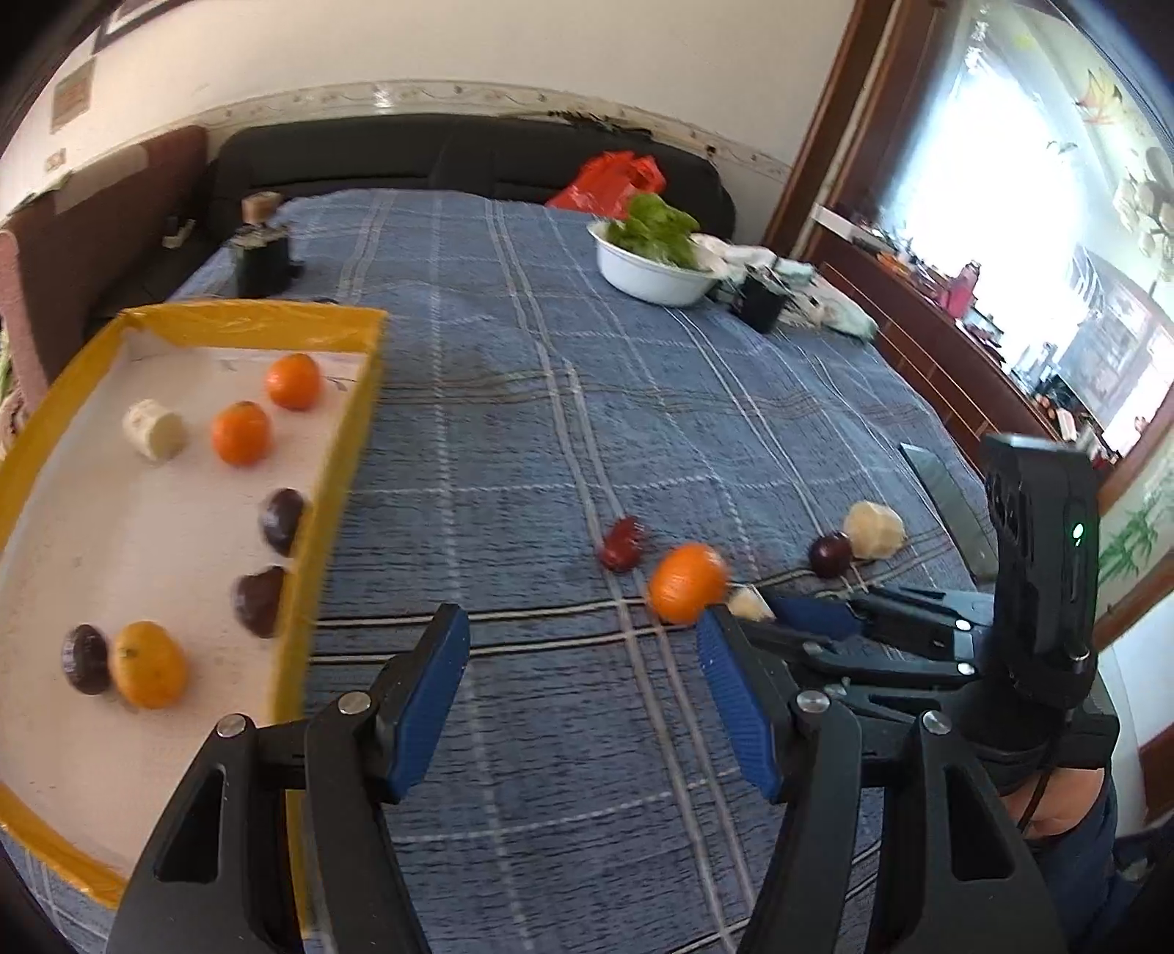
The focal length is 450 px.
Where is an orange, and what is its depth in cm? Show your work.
Position in the image: (690, 577)
Edge pixels: (653, 609), (721, 558)
Size in the image = sqrt((721 - 653)**2 + (609 - 558)**2) = 85 px
Physical size ~ 3.7 cm
Distance from the camera = focal length * physical size / size in the image = 450 * 3.7 / 85 = 19.6 cm
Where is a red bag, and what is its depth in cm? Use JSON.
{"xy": [609, 180], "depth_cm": 93.3}
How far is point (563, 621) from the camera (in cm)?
18.9
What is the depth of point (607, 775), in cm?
14.8
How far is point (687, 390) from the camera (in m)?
0.331
